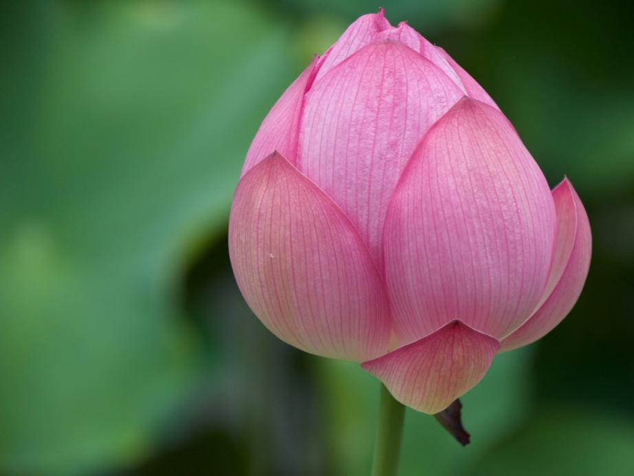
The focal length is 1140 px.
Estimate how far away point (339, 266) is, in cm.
30.6
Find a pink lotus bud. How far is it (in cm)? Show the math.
Pixel: (403, 219)
Endpoints: (298, 79), (500, 350)
Size in the image = sqrt((500 - 298)^2 + (350 - 79)^2) = 338 px
Physical size: about 9.3 cm
Distance = focal length * physical size / size in the image = 1140 * 9.3 / 338 = 31.4 cm
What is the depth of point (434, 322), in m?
0.31
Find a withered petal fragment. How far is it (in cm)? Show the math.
Pixel: (454, 422)
Endpoints: (447, 406), (465, 445)
Size in the image = sqrt((465 - 447)^2 + (445 - 406)^2) = 43 px
Physical size: about 1.3 cm
Distance = focal length * physical size / size in the image = 1140 * 1.3 / 43 = 34.5 cm
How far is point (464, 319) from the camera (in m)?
0.31
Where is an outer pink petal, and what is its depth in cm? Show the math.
Pixel: (467, 228)
Endpoints: (454, 318), (485, 104)
Size in the image = sqrt((485 - 454)^2 + (318 - 104)^2) = 216 px
Physical size: about 5.8 cm
Distance = focal length * physical size / size in the image = 1140 * 5.8 / 216 = 30.6 cm
